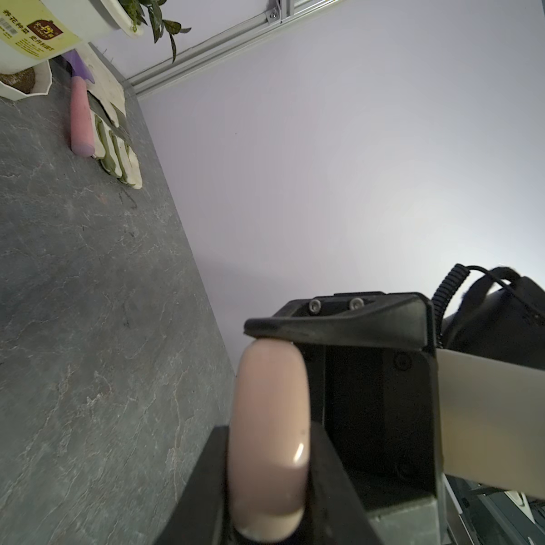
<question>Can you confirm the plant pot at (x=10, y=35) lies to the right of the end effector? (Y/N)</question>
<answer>N</answer>
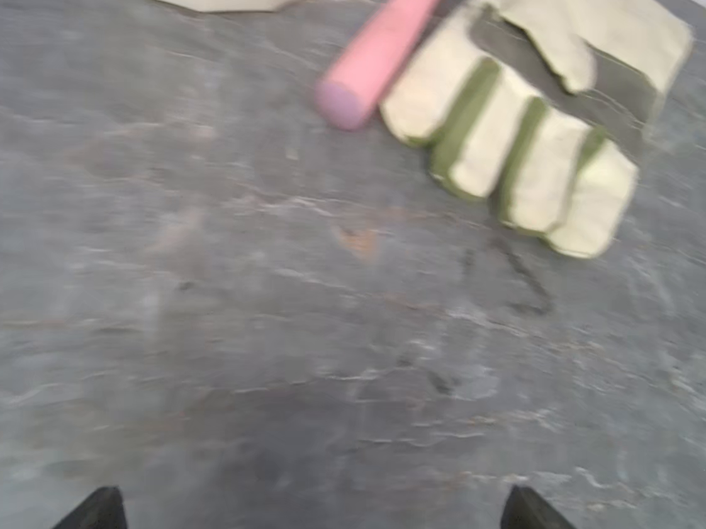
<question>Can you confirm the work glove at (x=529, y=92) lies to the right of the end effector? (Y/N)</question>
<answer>Y</answer>
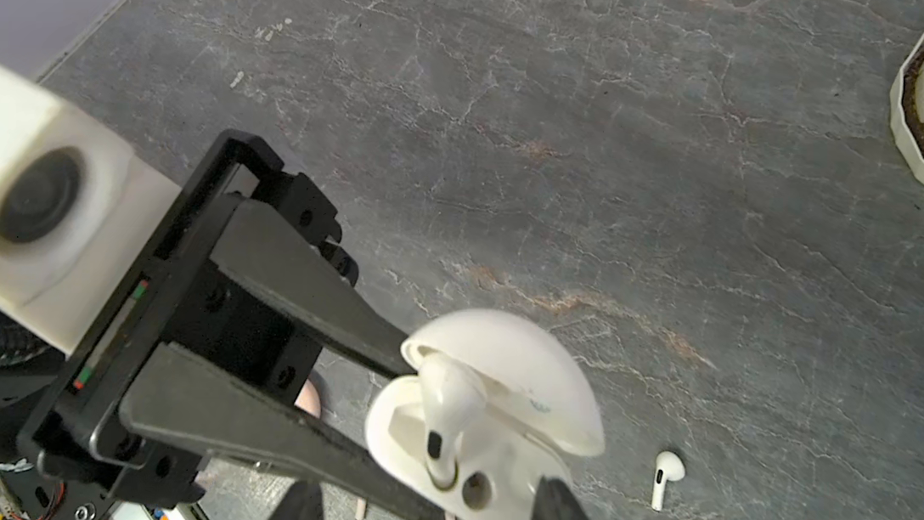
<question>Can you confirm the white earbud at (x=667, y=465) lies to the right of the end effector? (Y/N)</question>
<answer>Y</answer>
